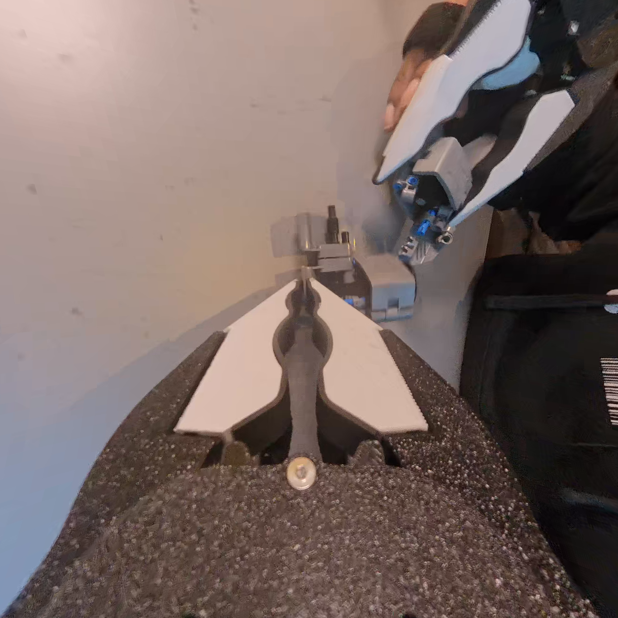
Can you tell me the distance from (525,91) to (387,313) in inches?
6.76

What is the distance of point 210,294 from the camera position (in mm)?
134

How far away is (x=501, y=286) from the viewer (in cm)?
28.0

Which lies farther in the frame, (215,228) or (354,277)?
(354,277)

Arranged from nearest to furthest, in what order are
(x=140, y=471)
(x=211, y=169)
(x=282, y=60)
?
1. (x=140, y=471)
2. (x=211, y=169)
3. (x=282, y=60)

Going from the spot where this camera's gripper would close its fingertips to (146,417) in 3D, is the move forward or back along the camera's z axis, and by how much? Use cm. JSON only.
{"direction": "back", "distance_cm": 8.7}

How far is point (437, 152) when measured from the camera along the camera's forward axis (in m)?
0.148

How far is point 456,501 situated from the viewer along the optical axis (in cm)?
4.8

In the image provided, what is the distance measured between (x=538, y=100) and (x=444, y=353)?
7.76 inches

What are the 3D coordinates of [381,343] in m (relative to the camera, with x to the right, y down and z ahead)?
(0.026, 0.012, 0.091)

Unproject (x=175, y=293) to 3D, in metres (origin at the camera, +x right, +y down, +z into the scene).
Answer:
(-0.064, -0.008, 0.125)

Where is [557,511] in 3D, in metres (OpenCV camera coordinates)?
(0.183, 0.149, 0.191)

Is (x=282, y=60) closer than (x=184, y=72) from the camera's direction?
No

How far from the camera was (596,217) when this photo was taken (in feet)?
0.947

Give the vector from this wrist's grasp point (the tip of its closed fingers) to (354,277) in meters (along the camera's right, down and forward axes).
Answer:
(0.027, -0.004, 0.003)

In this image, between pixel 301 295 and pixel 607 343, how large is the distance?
24.7 centimetres

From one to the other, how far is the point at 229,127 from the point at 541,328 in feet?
0.959

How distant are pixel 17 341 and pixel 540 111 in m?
0.281

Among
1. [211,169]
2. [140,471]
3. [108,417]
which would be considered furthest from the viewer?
[211,169]

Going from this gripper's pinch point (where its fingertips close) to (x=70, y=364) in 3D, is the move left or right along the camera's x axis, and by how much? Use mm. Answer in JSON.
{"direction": "left", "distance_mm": 96}

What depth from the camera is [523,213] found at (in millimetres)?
341

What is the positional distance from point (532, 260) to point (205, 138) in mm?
335

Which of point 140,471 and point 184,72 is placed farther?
point 184,72

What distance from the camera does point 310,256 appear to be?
0.159 m

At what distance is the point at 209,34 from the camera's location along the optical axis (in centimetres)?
13.2

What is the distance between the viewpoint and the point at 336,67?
178 millimetres

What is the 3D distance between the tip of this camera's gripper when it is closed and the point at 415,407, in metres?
0.097
